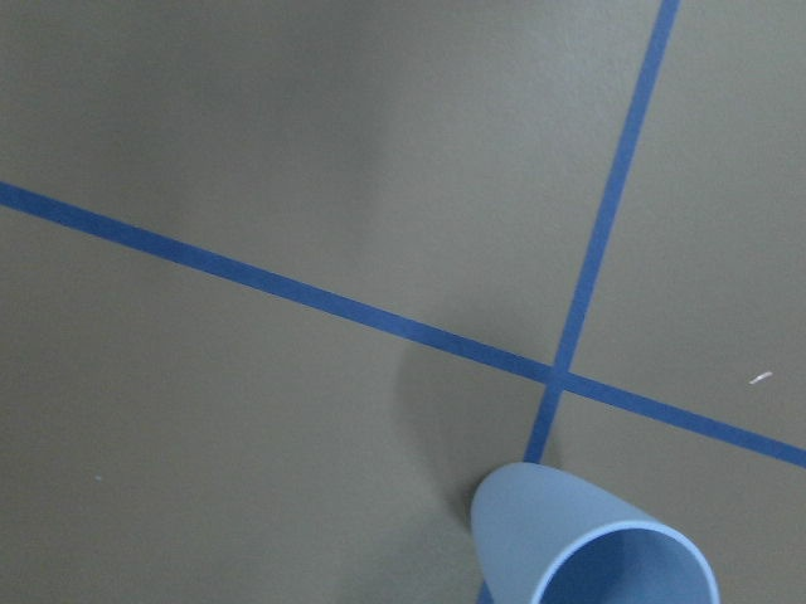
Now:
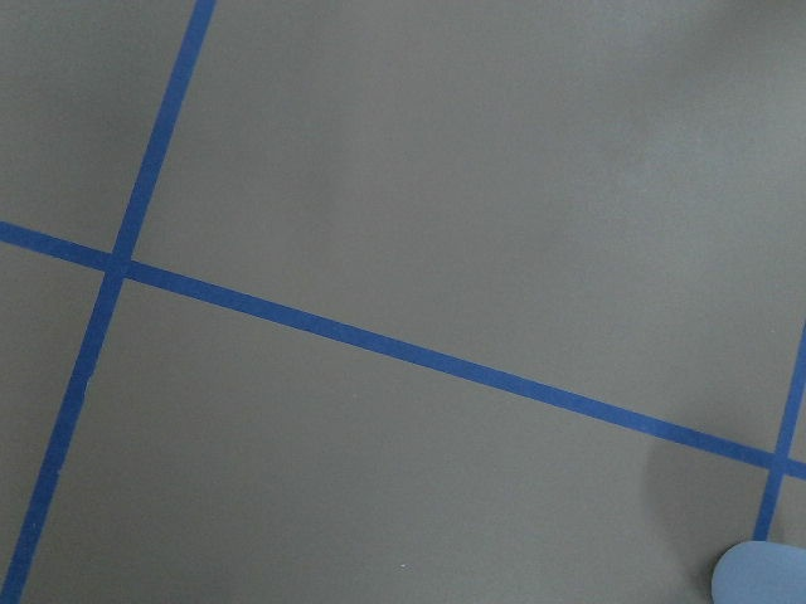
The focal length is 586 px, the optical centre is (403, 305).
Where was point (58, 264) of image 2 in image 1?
out of view
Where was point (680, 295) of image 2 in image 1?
[446, 178]
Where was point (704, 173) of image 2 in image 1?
[482, 34]
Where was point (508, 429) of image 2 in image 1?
[227, 326]
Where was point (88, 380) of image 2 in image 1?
out of view
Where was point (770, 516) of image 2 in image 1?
[544, 436]
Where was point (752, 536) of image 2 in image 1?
[523, 458]
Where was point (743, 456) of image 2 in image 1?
[515, 367]
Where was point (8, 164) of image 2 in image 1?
out of view
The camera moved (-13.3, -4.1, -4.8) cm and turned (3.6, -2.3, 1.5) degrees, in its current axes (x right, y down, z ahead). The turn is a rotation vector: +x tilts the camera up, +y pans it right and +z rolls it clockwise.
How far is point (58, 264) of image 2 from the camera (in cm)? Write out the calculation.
In image 1: out of view, so can't triangulate
Depth by eye ≈ 30.5 cm
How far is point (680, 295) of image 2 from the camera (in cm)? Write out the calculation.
In image 1: (446, 178)
Lens distortion: small
Without the rotation = (446, 178) rotated by (-3.6, 2.3, -1.5) degrees = (466, 214)
Disparity in x = 466 - 680 = -214 px
Pixels from centre = 466 - 403 = 63 px
Depth = (focal length * move right - pixels from centre * move ahead) / disparity = (586 * (-13.3) - 63 * (-4.8)) / (-214) = (-7793.8 - (-302.4)) / (-214) = -7491.4 / (-214) = 35.0 cm
